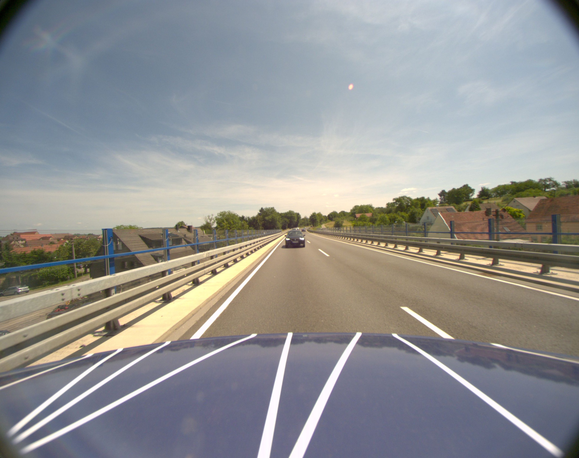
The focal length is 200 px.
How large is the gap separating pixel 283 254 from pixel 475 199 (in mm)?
79041

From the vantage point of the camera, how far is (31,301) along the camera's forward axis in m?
33.3

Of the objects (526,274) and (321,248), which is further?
(321,248)

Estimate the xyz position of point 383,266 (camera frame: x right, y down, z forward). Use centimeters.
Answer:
(410, 152, 895)

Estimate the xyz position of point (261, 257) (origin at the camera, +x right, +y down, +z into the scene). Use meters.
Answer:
(-1.80, 1.57, 12.35)

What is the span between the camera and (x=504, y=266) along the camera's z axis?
23.2ft

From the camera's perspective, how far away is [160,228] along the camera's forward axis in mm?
38497

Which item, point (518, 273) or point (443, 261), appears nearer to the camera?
point (518, 273)

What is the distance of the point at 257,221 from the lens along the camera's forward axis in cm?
7786

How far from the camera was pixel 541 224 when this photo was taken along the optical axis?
148ft

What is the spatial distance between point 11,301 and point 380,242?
193 feet

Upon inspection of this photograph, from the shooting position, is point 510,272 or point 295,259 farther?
point 295,259

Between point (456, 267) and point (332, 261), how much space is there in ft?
16.4

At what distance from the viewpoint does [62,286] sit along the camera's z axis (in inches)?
1641

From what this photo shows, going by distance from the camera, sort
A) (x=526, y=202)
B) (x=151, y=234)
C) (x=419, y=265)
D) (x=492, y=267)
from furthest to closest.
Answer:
(x=526, y=202) → (x=151, y=234) → (x=419, y=265) → (x=492, y=267)

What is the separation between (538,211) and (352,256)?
64.3 metres

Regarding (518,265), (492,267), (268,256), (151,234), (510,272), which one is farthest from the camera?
(151,234)

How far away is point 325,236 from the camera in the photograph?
4136 centimetres

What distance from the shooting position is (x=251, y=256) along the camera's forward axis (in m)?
12.7

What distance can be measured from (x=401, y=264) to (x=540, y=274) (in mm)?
3934

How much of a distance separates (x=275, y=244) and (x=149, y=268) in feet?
68.0

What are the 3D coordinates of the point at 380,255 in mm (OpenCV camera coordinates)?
(5185, 1415, 11777)

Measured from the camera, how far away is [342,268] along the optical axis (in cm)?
859
